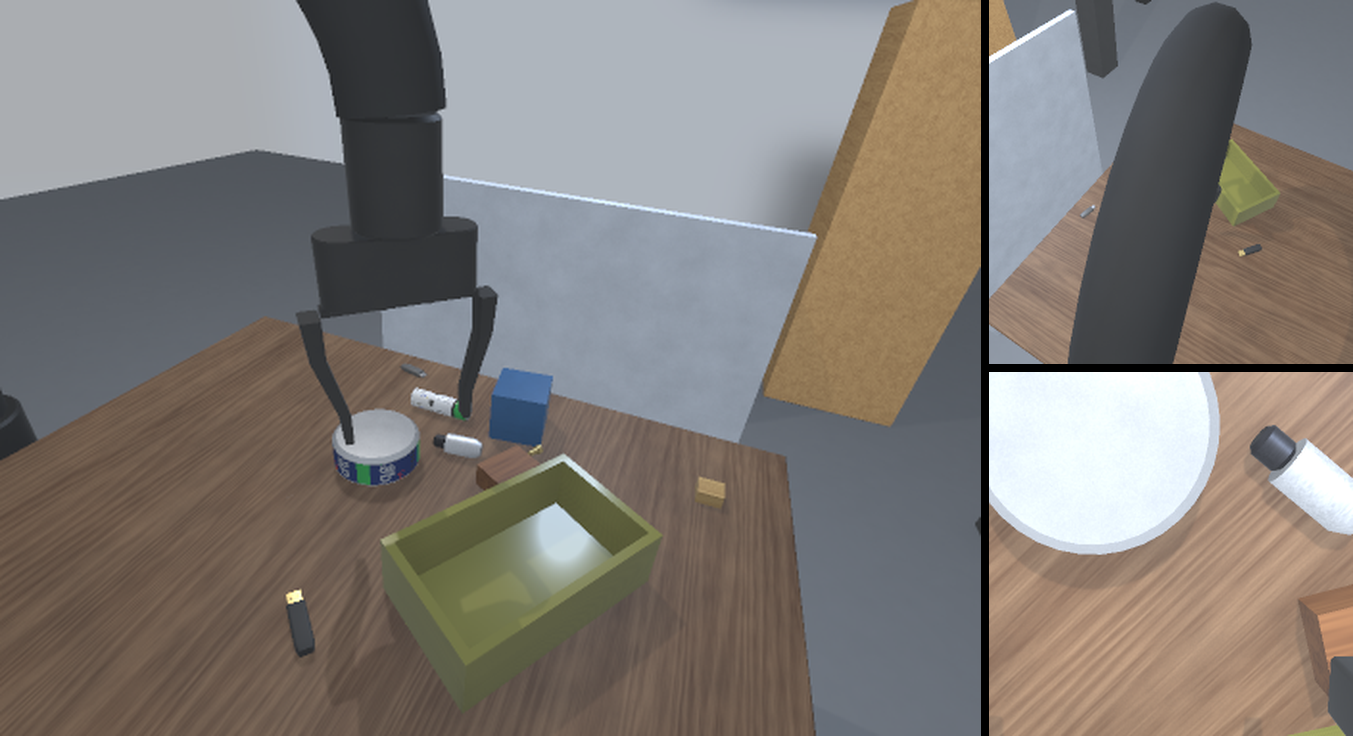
In this image, the depth of the plug at (1312, 482) is roughly 203 mm.
The can at (1091, 422) sits 179 mm from the camera.
In this image, the point at (1227, 438) is behind the point at (1060, 390) by roughly 42 mm.
From the can at (1091, 422) to the plug at (1312, 482) it is 82 mm.
The depth at the point at (1288, 568) is 229 mm.
